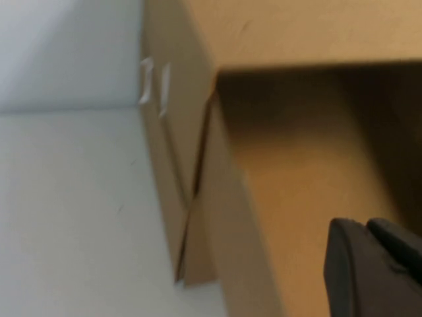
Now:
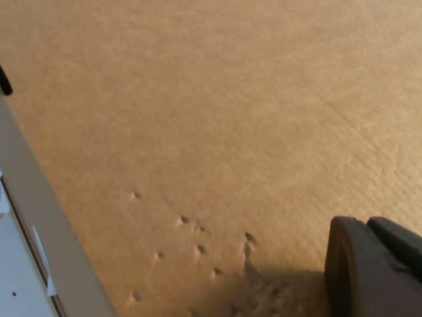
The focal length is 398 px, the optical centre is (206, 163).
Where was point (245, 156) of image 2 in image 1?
[255, 20]
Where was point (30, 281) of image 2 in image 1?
[144, 161]
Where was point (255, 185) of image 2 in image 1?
[255, 26]
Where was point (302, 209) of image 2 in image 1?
[271, 34]
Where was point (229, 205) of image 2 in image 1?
[242, 29]
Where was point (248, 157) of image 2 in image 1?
[256, 20]
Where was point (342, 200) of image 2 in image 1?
[289, 35]
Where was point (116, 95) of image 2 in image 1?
out of view
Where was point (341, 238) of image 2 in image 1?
on the gripper
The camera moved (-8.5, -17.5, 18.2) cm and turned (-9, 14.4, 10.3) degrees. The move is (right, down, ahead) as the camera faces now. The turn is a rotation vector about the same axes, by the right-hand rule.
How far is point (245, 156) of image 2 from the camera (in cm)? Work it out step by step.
Match in image 1: (255, 20)
Lens distortion: small
Without the rotation = (255, 20) rotated by (9, -14.4, -10.3) degrees = (120, -55)
Parallax in y = -55 − 156 = -211 px
Pixels from centre = -55 − 163 = -218 px
Depth = (focal length × move down − pixels from centre × move ahead) ÷ parallax = (398 × (-17.5) − (-218) × 18.2) ÷ (-211) = (-6965 − (-3967.6)) ÷ (-211) = -2997.4 ÷ (-211) = 14.2 cm
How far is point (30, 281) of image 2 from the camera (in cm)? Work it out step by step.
Match in image 1: (144, 161)
Lens distortion: small
Without the rotation = (144, 161) rotated by (9, -14.4, -10.3) degrees = (29, 117)
Parallax in y = 117 − 281 = -164 px
Pixels from centre = 117 − 163 = -46 px
Depth = (focal length × move down − pixels from centre × move ahead) ÷ parallax = (398 × (-17.5) − (-46) × 18.2) ÷ (-164) = (-6965 − (-837.2)) ÷ (-164) = -6127.8 ÷ (-164) = 37.4 cm
